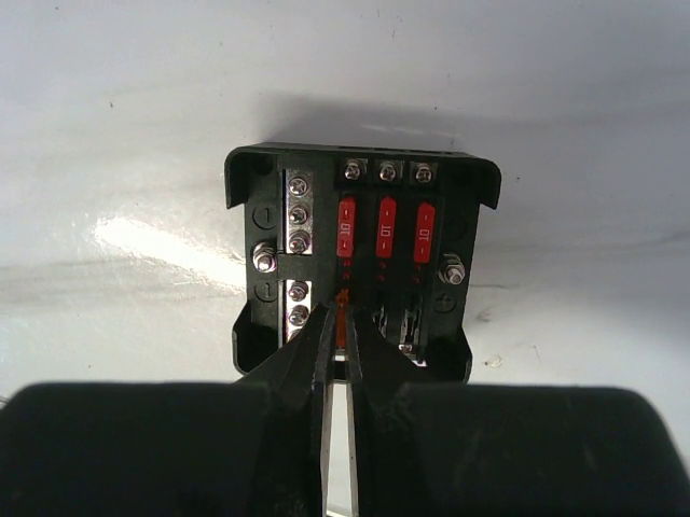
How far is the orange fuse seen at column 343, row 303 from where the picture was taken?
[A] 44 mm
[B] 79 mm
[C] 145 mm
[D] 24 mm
[C] 145 mm
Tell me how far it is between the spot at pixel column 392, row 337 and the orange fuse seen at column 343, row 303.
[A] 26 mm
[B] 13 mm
[A] 26 mm
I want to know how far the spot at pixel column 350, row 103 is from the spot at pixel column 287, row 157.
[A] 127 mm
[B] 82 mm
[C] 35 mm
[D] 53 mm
[C] 35 mm
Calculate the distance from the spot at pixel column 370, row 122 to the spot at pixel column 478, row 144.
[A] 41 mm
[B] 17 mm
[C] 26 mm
[A] 41 mm
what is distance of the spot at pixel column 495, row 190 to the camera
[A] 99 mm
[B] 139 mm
[B] 139 mm
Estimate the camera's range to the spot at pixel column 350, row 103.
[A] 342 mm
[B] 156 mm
[B] 156 mm
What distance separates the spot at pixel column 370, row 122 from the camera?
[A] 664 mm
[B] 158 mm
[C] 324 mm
[B] 158 mm
